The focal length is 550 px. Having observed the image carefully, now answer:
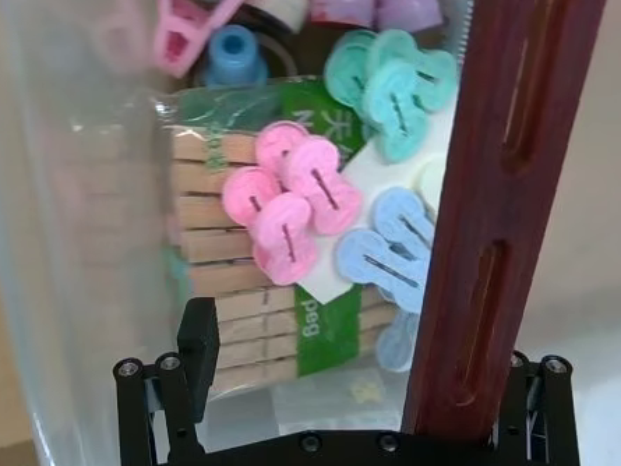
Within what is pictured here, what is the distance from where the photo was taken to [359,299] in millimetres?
275

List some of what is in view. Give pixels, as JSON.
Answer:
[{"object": "handle", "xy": [511, 133]}]

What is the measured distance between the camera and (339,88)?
0.232 m

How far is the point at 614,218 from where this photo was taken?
334mm

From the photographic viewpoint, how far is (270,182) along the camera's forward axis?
0.752ft

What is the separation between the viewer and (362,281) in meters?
0.259

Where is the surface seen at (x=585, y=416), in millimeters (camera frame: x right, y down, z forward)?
(177, 119, 350)

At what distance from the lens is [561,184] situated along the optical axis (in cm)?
31.5

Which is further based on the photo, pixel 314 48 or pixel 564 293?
pixel 564 293

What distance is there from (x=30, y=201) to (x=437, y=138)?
0.632 feet

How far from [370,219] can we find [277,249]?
0.048 meters

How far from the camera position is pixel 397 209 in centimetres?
25.2

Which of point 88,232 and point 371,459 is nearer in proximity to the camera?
point 371,459

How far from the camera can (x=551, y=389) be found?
0.145m

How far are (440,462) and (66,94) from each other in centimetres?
21.3

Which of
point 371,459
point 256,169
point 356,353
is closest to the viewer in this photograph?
point 371,459

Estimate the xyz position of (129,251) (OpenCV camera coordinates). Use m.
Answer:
(-0.092, 0.010, 0.274)

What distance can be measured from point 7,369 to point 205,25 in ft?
0.694
